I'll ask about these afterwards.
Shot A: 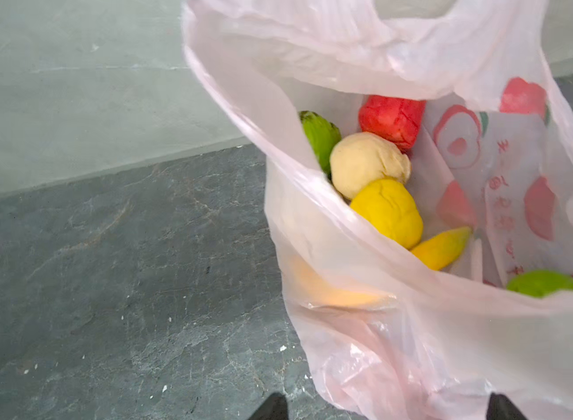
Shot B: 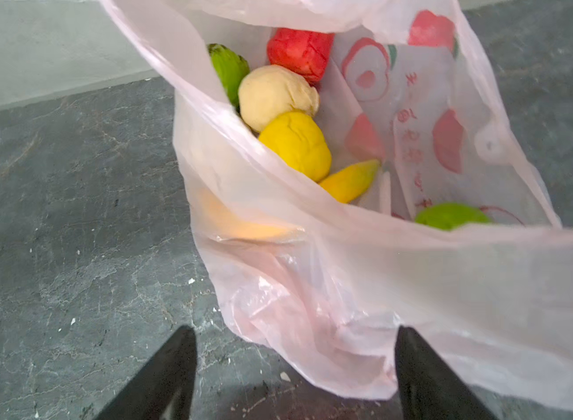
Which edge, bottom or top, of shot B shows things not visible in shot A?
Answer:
Bottom
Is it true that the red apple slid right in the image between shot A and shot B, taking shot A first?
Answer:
No
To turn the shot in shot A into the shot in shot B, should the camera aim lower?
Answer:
Yes
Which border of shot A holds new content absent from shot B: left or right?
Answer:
Left
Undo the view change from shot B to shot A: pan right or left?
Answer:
Right
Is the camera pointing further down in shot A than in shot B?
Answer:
No
